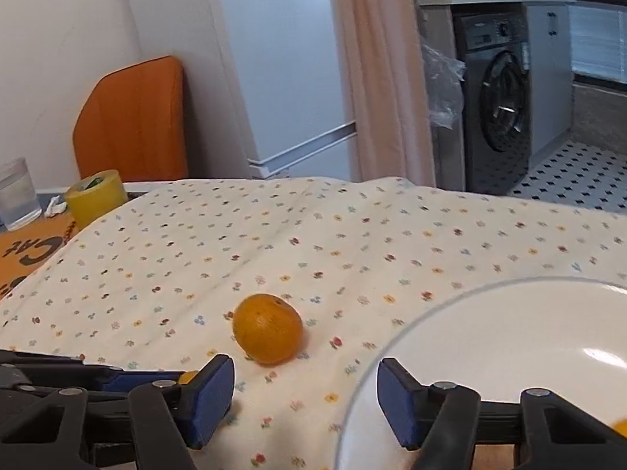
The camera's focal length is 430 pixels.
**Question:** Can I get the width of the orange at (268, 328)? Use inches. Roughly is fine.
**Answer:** 2

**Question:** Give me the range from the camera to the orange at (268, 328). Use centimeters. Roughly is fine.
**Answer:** 25

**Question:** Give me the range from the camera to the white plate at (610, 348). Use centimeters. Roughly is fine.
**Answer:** 18

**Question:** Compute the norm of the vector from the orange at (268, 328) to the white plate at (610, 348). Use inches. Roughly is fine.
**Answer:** 8

